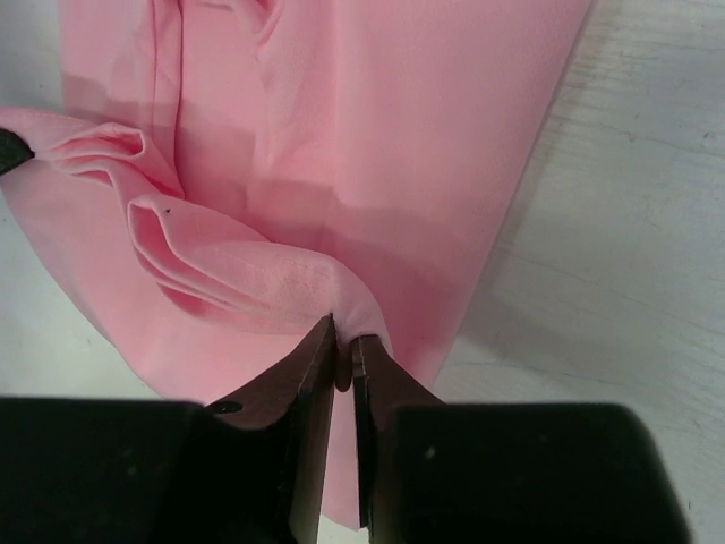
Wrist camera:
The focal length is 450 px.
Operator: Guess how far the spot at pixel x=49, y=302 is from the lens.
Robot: Estimated at 35.8 cm.
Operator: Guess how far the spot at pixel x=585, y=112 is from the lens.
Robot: Estimated at 12.4 cm.
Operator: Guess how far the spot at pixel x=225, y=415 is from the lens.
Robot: Estimated at 7.1 cm.
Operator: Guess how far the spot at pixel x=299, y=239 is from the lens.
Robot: Estimated at 18.8 cm.
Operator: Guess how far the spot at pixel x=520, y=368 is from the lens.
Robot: Estimated at 15.8 cm.
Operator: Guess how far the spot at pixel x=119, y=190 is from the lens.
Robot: Estimated at 17.6 cm.
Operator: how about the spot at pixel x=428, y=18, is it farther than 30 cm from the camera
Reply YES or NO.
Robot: NO
